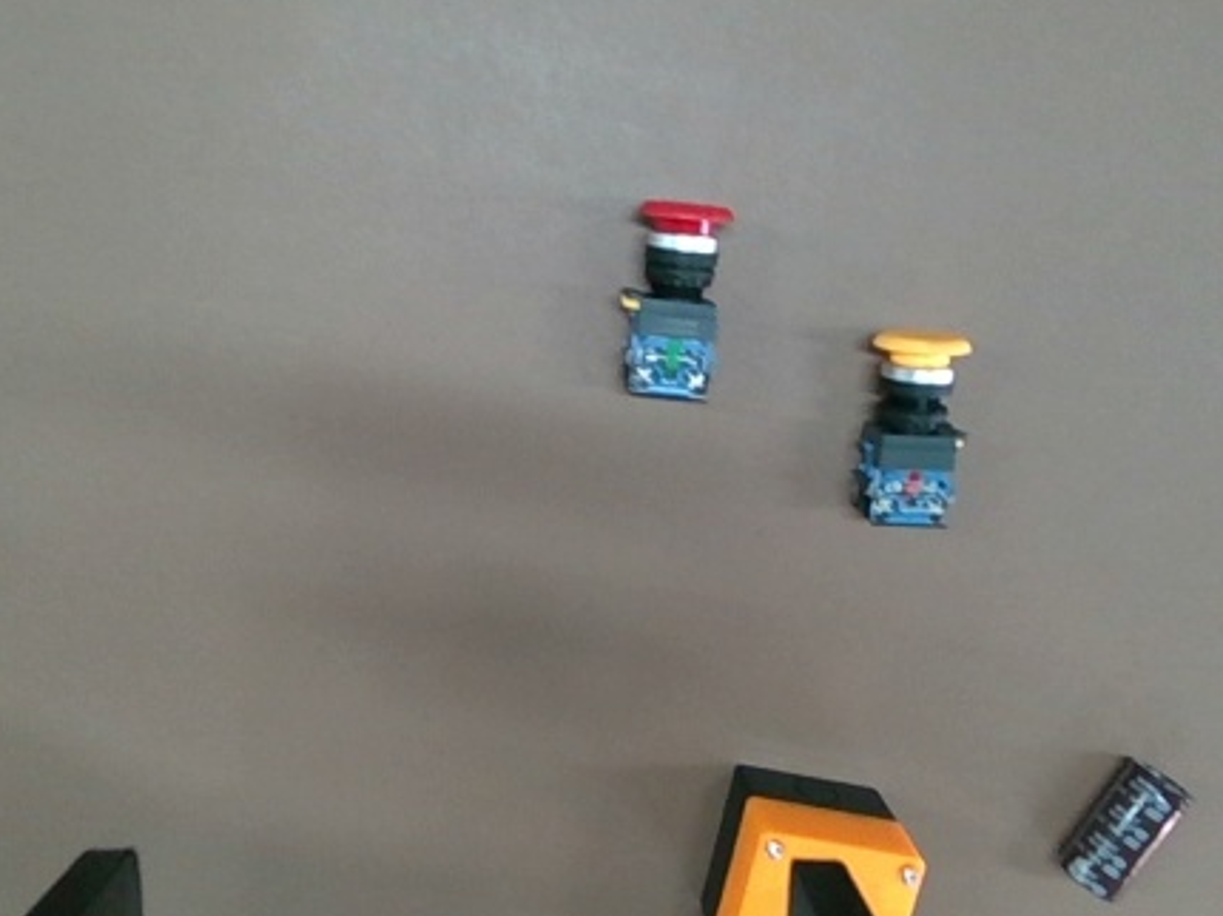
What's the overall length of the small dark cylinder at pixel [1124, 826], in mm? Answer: 62 millimetres
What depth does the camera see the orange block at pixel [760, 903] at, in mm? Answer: 462 millimetres
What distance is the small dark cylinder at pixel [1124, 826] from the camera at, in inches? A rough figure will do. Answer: 20 inches
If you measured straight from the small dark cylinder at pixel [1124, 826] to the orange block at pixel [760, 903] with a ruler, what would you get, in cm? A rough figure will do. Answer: 18 centimetres
